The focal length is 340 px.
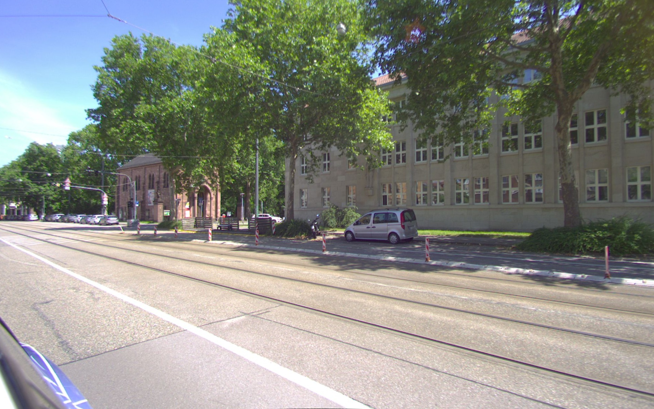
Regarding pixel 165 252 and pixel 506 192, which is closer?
pixel 165 252

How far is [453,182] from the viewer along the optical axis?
85.5ft

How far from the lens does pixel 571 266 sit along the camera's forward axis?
9.97m

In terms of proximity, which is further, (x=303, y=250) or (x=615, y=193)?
(x=615, y=193)

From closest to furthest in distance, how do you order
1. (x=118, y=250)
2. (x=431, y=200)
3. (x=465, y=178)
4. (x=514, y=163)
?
1. (x=118, y=250)
2. (x=514, y=163)
3. (x=465, y=178)
4. (x=431, y=200)

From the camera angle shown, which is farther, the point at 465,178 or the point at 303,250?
the point at 465,178

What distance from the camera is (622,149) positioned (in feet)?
63.6

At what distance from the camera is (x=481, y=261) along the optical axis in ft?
35.2

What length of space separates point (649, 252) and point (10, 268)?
20.2 metres

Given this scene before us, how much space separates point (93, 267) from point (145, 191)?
177 feet

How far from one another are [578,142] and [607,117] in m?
3.24

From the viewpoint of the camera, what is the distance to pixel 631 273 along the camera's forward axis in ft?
27.5

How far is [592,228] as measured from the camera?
496 inches

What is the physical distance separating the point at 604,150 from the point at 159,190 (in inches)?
2190

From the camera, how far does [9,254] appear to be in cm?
1309

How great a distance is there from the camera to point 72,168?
2901 inches

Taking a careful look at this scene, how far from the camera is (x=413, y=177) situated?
92.9 ft

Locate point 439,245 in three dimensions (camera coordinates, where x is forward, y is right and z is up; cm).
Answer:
(1676, 581, -205)

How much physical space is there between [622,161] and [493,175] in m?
6.83

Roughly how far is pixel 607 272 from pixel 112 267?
13.3 meters

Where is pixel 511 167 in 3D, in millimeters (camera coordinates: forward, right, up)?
(23458, 13078, 2420)

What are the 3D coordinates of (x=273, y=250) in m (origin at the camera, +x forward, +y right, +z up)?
(14.32, -2.06, -1.91)

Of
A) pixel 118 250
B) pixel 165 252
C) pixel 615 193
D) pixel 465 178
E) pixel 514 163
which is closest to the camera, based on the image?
pixel 165 252
